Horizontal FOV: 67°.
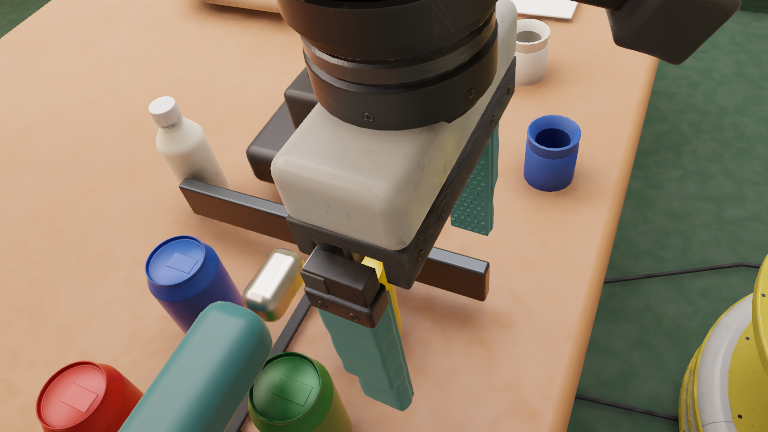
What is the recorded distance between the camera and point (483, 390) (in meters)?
0.476

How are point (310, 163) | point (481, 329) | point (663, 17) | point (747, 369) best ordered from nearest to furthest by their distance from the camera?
point (663, 17) < point (310, 163) < point (481, 329) < point (747, 369)

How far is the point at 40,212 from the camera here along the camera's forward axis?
0.677m

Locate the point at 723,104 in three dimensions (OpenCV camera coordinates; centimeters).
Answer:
(98.8, -32.4, 167.9)

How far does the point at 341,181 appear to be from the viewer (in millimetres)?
171

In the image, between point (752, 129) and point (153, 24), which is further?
point (752, 129)

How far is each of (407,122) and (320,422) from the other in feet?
0.883

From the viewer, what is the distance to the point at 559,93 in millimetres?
695

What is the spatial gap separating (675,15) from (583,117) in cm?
54.0

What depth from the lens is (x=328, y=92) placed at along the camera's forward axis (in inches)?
7.05

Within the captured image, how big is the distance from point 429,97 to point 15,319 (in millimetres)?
582

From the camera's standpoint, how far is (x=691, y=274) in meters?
1.344

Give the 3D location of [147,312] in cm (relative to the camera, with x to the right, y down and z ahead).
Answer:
(-23.3, 9.5, 56.8)

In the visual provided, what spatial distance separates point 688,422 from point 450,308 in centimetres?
75.1

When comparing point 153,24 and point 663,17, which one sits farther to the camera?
point 153,24

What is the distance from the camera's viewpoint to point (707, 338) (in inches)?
42.02

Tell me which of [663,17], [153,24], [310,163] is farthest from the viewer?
[153,24]

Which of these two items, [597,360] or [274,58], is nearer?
[274,58]

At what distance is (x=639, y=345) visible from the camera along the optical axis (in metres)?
1.252

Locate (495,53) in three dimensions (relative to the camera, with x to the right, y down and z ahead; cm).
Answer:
(3.5, -5.1, 18.2)

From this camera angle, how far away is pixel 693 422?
3.320ft

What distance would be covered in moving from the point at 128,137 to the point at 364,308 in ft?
2.130

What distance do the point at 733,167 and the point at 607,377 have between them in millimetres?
723
